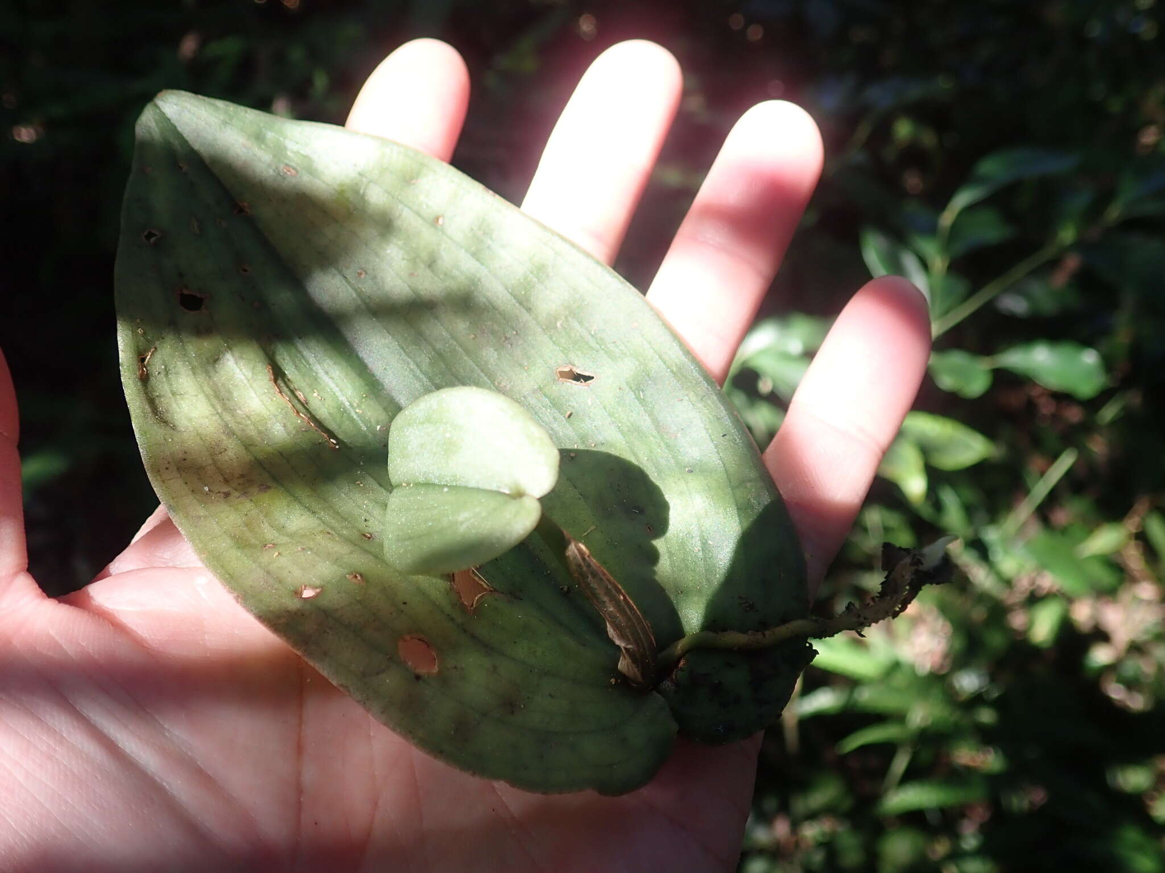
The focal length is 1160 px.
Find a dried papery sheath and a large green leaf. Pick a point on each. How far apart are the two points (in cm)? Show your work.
Dried papery sheath: at (615, 615), depth ≈ 16.1 cm
Large green leaf: at (321, 389), depth ≈ 17.9 cm
Gap in the image plane ≈ 5.5 cm
Depth gap = 17.9 − 16.1 = 1.8 cm
Straight-line distance = √(gap in the image plane² + depth gap²) = √(5.5² + 1.8²) = 5.8 cm
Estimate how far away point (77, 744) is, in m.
0.157
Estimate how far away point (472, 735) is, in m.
0.155
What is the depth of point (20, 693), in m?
0.159
